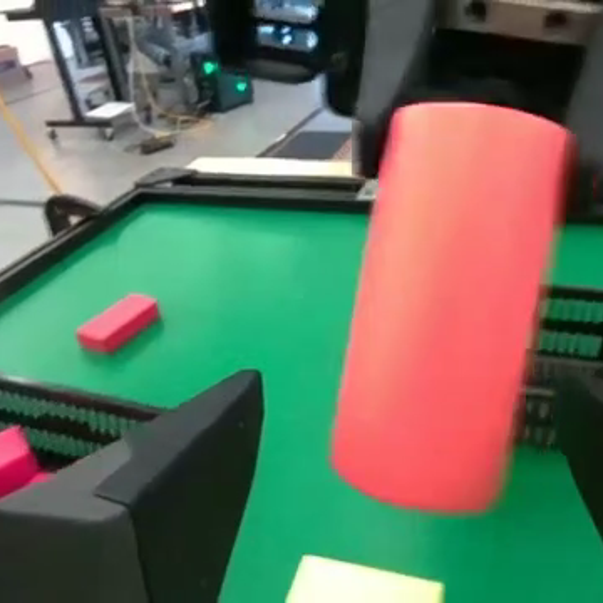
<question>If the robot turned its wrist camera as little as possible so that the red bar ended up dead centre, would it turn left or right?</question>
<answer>left</answer>
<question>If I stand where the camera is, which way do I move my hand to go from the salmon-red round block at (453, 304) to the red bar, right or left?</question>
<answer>left</answer>
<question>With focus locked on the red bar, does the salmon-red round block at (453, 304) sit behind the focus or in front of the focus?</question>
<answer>in front of the focus</answer>
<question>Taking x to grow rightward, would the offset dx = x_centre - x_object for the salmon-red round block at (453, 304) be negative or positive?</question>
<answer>negative</answer>
